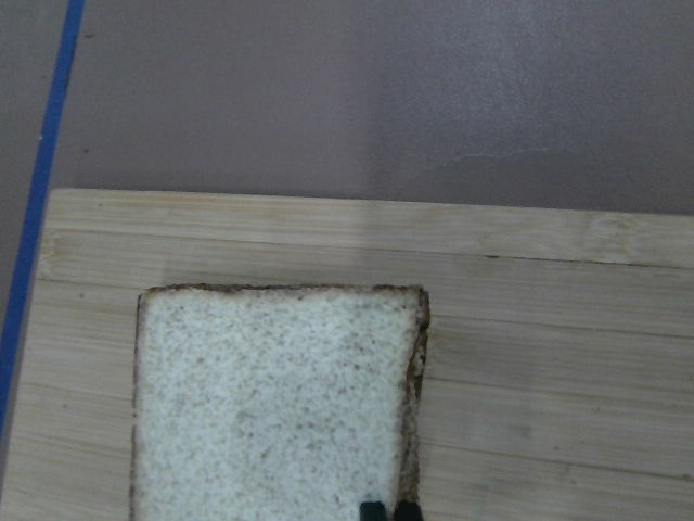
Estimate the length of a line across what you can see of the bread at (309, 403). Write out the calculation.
Actual size ≈ 9.0 cm
Opposite edges: (133, 403), (415, 403)
Apparent size = 415 - 133 = 282 px
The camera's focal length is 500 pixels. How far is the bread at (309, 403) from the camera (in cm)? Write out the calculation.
Depth = focal length · actual size / apparent size = 500 · 9.0 / 282 = 16.0 cm
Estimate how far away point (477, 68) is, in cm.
21.0
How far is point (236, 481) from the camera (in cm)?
15.1
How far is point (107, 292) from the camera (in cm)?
21.3
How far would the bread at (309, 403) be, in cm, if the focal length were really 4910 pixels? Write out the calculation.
Depth = focal length · actual size / apparent size = 4910 · 9.0 / 282 = 156.7 cm
